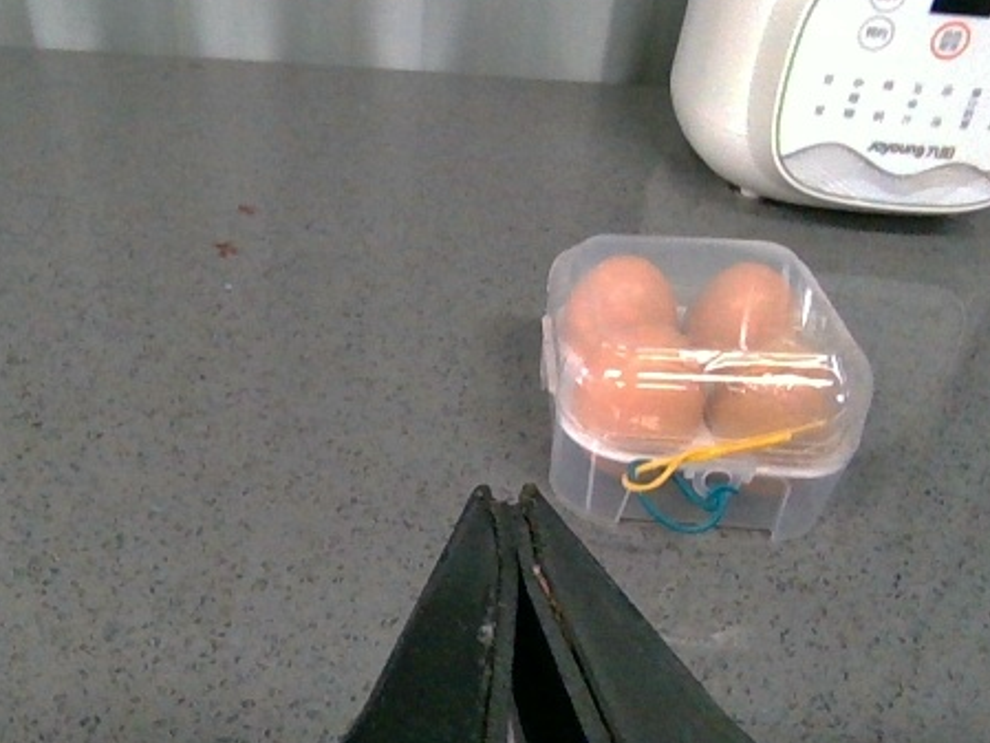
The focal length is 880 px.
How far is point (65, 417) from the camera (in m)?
0.329
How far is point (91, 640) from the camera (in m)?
0.247
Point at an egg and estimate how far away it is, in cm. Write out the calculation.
Pixel: (746, 309)
Edges: (691, 306), (792, 306)
Size in the image = 792 − 691 = 101 px
Real size ≈ 3.6 cm
Distance from the camera = focal length × real size / size in the image = 880 × 3.6 / 101 = 31.4 cm
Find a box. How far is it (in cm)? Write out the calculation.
Pixel: (706, 373)
Edges: (543, 380), (869, 394)
Size in the image = √((869 − 543)² + (394 − 380)²) = 326 px
Real size ≈ 10.2 cm
Distance from the camera = focal length × real size / size in the image = 880 × 10.2 / 326 = 27.5 cm
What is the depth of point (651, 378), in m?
0.279
